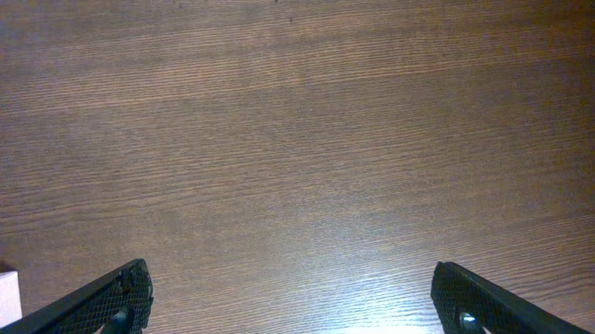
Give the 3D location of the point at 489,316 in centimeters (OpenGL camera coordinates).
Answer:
(4.5, -3.5, -7.0)

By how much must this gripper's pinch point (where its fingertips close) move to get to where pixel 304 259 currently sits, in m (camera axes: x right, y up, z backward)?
(0.010, -0.059, -0.206)

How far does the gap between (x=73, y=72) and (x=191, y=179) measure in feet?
0.48

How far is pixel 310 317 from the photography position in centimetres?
29.9

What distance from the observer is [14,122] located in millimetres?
272

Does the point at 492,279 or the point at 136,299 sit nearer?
the point at 136,299

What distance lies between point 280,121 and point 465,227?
232mm

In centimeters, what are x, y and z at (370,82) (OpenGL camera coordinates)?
(8.1, 9.0, -32.2)

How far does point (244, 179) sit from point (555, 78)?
0.38 m

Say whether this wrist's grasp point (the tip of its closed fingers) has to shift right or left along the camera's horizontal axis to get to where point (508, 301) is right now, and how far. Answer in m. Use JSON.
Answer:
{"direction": "right", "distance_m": 0.048}

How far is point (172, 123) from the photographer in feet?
0.95

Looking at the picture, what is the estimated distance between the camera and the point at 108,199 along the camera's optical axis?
27.9cm

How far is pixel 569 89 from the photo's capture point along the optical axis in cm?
35.7

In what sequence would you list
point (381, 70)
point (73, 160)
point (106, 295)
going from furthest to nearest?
1. point (381, 70)
2. point (73, 160)
3. point (106, 295)

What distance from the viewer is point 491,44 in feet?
1.13

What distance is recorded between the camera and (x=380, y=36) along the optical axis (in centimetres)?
32.6

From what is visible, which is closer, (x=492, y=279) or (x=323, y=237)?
(x=323, y=237)

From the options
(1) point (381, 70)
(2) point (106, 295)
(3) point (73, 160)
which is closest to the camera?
(2) point (106, 295)

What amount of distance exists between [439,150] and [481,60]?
0.390 feet

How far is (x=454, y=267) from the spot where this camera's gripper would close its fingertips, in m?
0.05

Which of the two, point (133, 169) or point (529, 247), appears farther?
point (529, 247)

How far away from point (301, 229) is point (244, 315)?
3.92 inches

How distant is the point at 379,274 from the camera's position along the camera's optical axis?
0.31 metres

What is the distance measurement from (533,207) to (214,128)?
36.4 cm

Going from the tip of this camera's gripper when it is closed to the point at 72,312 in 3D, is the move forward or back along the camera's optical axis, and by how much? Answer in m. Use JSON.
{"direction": "back", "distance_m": 0.033}

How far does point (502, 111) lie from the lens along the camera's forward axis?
34.3 centimetres

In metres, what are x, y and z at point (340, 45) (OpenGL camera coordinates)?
(0.049, 0.128, -0.319)
